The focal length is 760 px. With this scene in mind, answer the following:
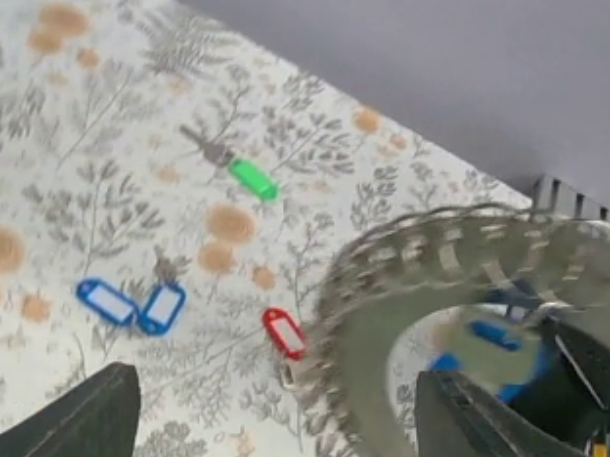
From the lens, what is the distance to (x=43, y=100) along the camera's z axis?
0.631m

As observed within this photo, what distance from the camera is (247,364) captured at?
53.0 centimetres

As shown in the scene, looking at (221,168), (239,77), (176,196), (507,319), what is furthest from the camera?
(239,77)

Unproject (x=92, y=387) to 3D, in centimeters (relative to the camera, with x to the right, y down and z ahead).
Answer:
(-3.5, 2.7, 12.5)

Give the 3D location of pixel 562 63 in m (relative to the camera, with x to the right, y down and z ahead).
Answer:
(0.250, -0.159, 0.754)

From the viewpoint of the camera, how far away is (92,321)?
0.508 metres

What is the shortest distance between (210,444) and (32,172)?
0.823 ft

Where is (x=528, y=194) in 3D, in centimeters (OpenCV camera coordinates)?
(24.8, -3.7, 85.0)

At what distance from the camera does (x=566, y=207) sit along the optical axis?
2.641 feet

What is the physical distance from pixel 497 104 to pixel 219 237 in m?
0.359

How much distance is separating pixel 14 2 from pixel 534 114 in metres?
0.515

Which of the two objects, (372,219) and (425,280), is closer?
(425,280)

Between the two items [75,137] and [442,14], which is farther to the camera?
[442,14]

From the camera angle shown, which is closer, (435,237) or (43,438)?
(43,438)

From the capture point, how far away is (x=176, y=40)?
750 millimetres

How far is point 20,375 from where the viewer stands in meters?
0.464

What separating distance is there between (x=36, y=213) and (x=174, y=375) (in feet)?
0.528

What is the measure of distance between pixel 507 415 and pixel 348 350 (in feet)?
0.341

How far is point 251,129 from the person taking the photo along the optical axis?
0.700 meters

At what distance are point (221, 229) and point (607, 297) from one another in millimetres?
448

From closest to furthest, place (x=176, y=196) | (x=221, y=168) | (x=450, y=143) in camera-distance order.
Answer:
1. (x=176, y=196)
2. (x=221, y=168)
3. (x=450, y=143)

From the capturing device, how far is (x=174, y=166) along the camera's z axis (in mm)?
633

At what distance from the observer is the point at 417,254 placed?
201 millimetres
